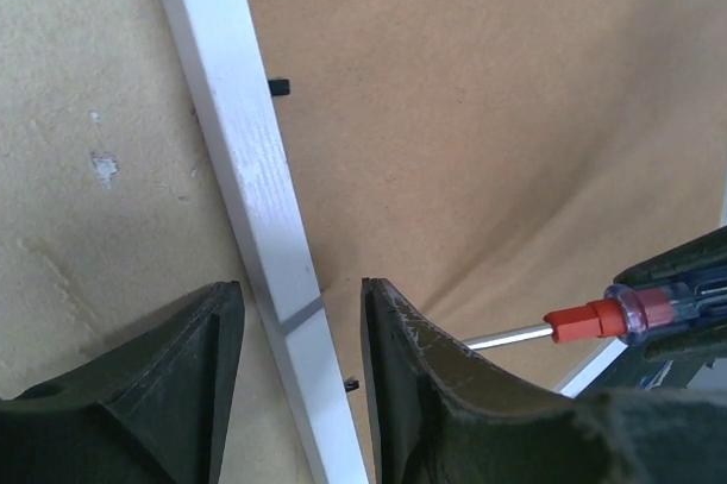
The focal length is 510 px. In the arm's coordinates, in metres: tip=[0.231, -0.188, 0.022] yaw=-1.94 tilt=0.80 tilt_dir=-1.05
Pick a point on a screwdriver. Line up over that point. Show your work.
Screwdriver: at (708, 294)
Going straight down, the gripper lands at: (299, 288)
Offset right in the image ≈ 0.117 m
Offset up in the image ≈ -0.007 m
Image right, in the arm's axes = (cos(yaw), sin(yaw)) = (cos(-1.94), sin(-1.94)) = (-0.361, -0.933)
Image up, in the arm's axes = (-sin(yaw), cos(yaw)) = (0.933, -0.361)
Move = offset right × image right + offset up × image up = 0.117 × (-0.361, -0.933) + (-0.007) × (0.933, -0.361) = (-0.049, -0.107) m
Goal = tip + move = (0.231, -0.188) + (-0.049, -0.107) = (0.182, -0.295) m
Distance to move = √((-0.049)² + (-0.107)²) = 0.118 m
Lined up before moving (within 0.02 m)? 0.118 ≥ 0.02, so no
